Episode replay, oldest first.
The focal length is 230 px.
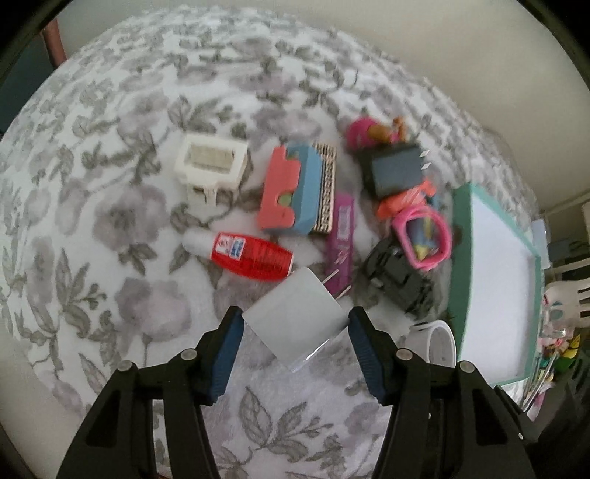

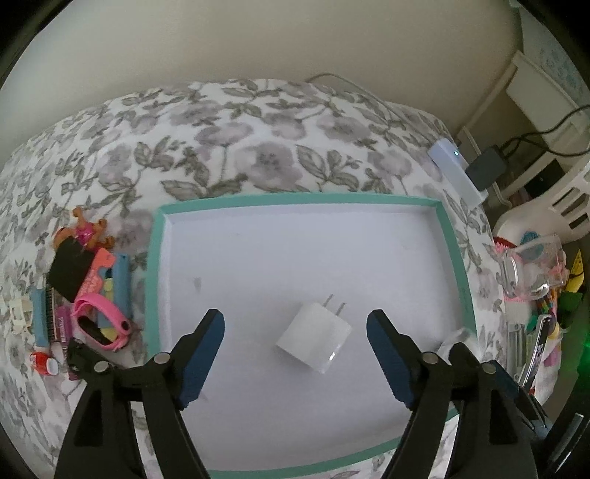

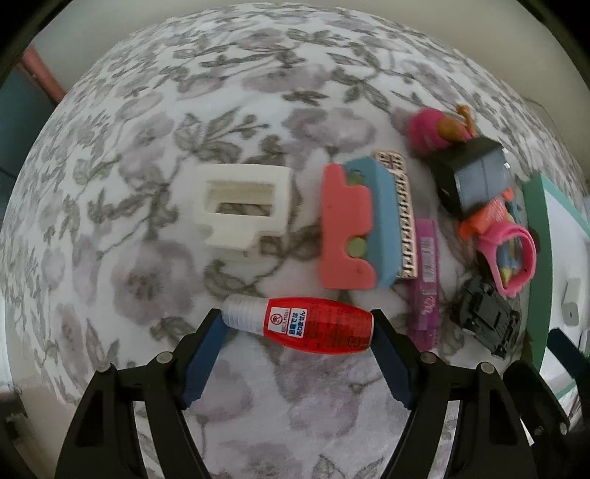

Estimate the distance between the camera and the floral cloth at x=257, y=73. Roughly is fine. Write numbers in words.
Sixteen centimetres.
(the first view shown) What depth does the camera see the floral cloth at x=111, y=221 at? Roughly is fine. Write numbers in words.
Fourteen centimetres.
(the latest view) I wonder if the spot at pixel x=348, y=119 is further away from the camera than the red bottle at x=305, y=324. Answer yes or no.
Yes.
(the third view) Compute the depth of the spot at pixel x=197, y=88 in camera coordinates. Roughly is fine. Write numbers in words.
Sixteen centimetres.
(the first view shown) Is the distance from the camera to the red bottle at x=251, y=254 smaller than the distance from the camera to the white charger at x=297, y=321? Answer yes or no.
No.
